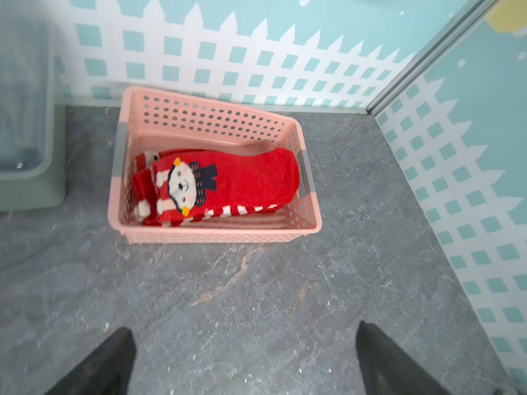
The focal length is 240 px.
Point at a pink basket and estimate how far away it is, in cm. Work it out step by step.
Position in the image: (166, 120)
Edges: (113, 164), (309, 164)
Apparent size = 309 - 113 = 196 px
Real size: about 30.0 cm
Distance = focal length * real size / apparent size = 240 * 30.0 / 196 = 36.7 cm
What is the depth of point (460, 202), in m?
0.579
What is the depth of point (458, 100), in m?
0.560
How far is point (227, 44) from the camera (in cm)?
43.4
